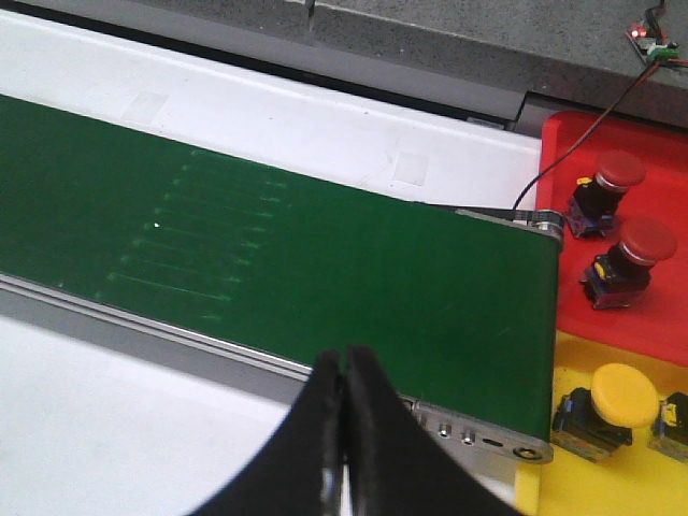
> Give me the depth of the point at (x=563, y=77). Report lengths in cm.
48.4
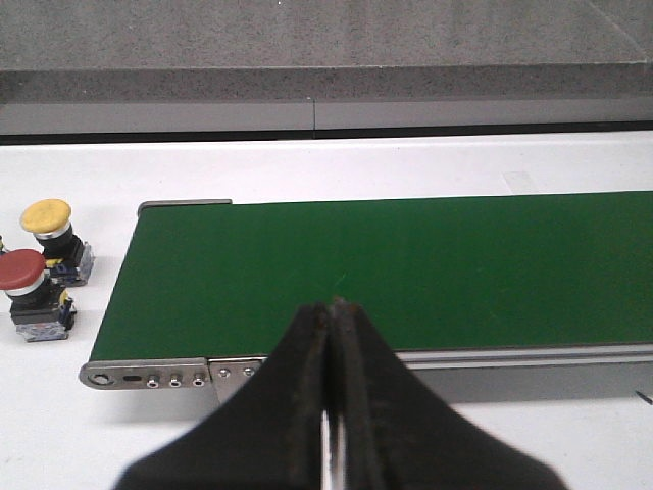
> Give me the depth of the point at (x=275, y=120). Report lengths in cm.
60.8
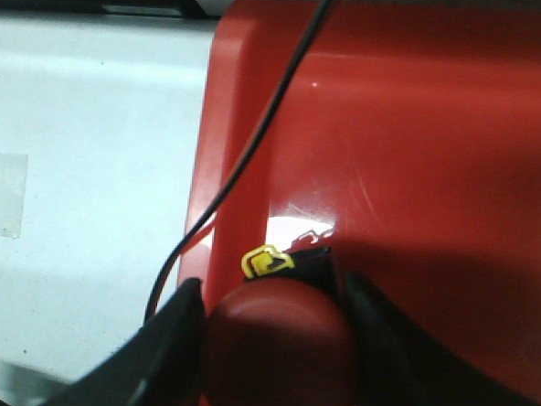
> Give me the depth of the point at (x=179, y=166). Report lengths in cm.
20.5
